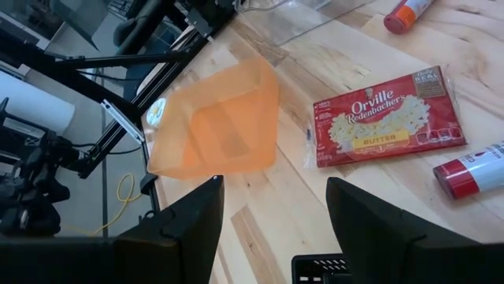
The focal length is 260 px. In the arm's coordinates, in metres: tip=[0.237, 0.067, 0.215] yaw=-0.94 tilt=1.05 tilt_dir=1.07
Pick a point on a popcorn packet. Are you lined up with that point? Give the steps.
Popcorn packet: pixel (387, 118)
Where the gripper would land, going straight down: (393, 253)
Gap right in the picture: about 0.034 m, after correcting for the viewing angle (in raw pixels, the point is left of the landing spot)
Gap up in the picture: about 0.150 m
Picture right, in the arm's axes = (cos(yaw), sin(yaw)) = (cos(-0.94), sin(-0.94)) = (0.590, -0.808)
Picture up, in the arm's axes = (-sin(yaw), cos(yaw)) = (0.808, 0.590)
Move = gap right * picture right + gap up * picture up = 0.034 * (0.590, -0.808) + 0.150 * (0.808, 0.590) = (0.141, 0.061) m
Goal = tip + move = (0.237, 0.067) + (0.141, 0.061) = (0.378, 0.128) m
Distance to move = sqrt(0.141^2 + 0.061^2) = 0.154 m
Lined up (within 0.02 m)? 0.154 >= 0.02, so no
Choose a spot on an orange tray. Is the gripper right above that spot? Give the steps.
Orange tray: pixel (213, 125)
Where the gripper would land, going straight down: (393, 253)
Gap right in the picture: about -0.279 m
Gap up in the picture: about 0.268 m
Picture right, in the arm's axes = (cos(yaw), sin(yaw)) = (cos(-0.94), sin(-0.94)) = (0.590, -0.808)
Picture up, in the arm's axes = (-sin(yaw), cos(yaw)) = (0.808, 0.590)
Move = gap right * picture right + gap up * picture up = -0.279 * (0.590, -0.808) + 0.268 * (0.808, 0.590) = (0.052, 0.384) m
Goal = tip + move = (0.237, 0.067) + (0.052, 0.384) = (0.289, 0.451) m
Distance to move = sqrt(0.052^2 + 0.384^2) = 0.388 m
Lined up (within 0.02 m)? 0.388 >= 0.02, so no
